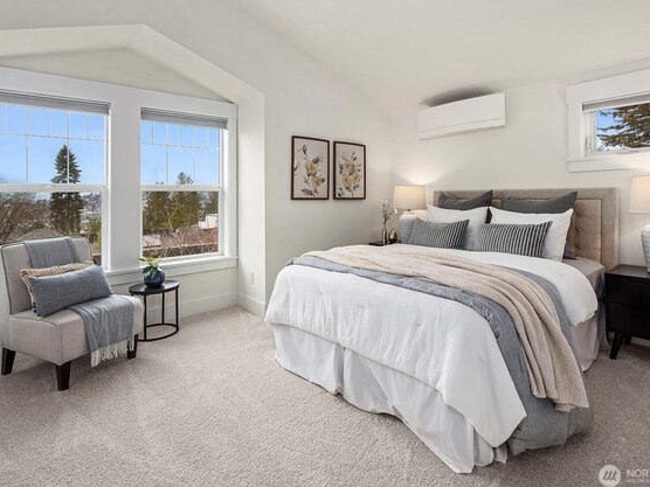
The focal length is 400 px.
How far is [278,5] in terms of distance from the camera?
3469 millimetres

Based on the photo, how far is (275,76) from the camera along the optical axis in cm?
391

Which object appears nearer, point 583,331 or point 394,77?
point 583,331

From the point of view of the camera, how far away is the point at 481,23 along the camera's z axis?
3119 millimetres

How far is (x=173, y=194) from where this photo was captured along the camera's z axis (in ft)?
13.2

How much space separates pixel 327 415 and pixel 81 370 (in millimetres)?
1788

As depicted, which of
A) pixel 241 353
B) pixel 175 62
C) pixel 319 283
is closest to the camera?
pixel 319 283

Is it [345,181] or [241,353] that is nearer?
[241,353]

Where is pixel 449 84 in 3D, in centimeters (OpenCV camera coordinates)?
(127, -162, 403)

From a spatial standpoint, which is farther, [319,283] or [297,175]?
[297,175]

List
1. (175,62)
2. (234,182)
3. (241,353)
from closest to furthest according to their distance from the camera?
(241,353) < (175,62) < (234,182)

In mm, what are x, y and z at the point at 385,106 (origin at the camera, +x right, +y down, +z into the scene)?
(735, -1665, 4827)

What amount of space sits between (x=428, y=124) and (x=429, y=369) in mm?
3216

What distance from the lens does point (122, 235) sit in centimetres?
363

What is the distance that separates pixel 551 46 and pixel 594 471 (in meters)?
3.02

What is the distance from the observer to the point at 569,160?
135 inches

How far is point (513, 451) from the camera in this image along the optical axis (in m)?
1.71

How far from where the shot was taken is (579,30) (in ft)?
9.59

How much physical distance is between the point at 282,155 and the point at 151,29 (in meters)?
1.49

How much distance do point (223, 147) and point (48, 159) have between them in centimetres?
158

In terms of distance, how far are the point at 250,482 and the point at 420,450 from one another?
0.79m

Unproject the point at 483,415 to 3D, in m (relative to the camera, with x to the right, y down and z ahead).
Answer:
(0.65, 0.71, 1.62)

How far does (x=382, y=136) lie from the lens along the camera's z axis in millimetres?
4914
